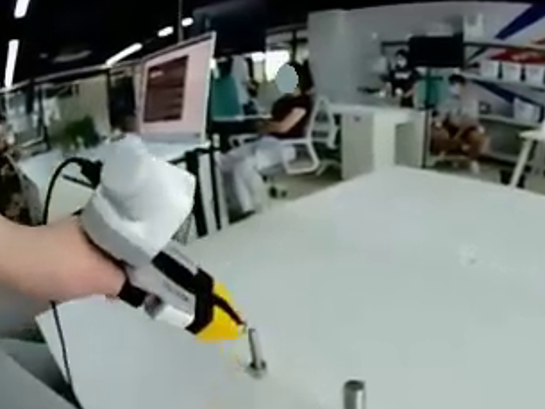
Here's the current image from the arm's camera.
straight-line distance the point at (209, 165) to the point at (511, 91) (metres): 4.38
camera depth of the point at (209, 165) (metres): 2.26
depth excess of the point at (302, 34) over the point at (511, 91) (metres): 2.26
the point at (454, 102) camera distance (metres): 4.08
the point at (472, 104) distance from lens (metres): 4.14
